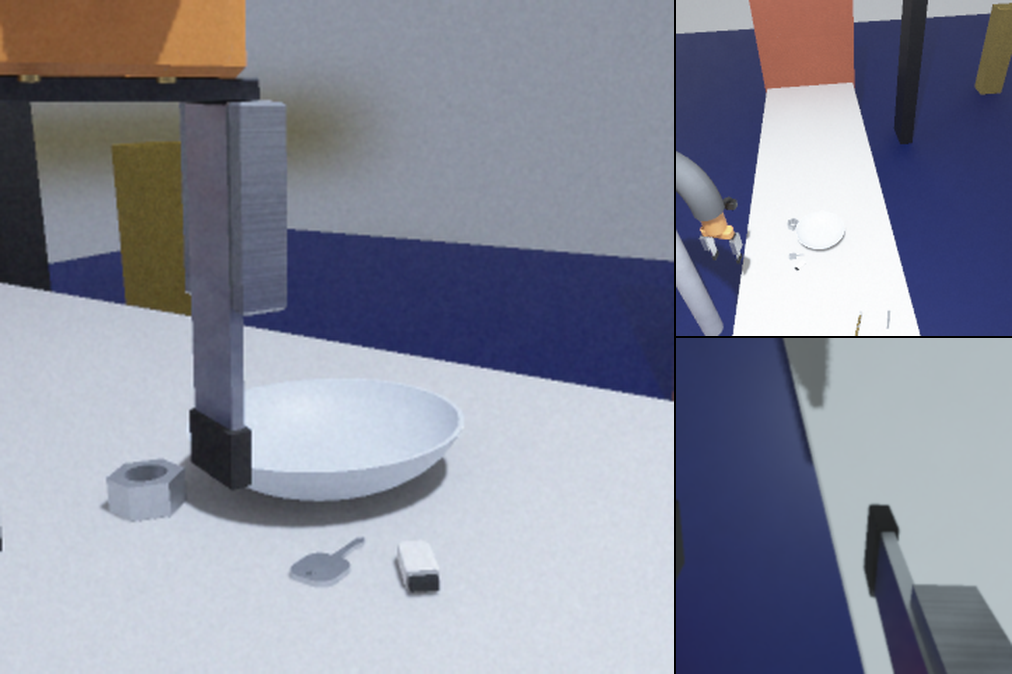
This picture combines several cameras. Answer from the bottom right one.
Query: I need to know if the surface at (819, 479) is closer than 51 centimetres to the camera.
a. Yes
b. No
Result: a
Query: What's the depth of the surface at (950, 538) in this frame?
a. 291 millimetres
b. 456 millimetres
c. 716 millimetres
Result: a
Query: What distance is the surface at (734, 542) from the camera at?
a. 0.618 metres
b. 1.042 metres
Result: b
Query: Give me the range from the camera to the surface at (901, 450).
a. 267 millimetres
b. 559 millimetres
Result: a
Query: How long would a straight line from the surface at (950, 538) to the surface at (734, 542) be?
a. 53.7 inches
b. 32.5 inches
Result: b
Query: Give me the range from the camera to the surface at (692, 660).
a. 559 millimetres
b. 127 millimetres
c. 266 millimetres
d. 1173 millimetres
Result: d
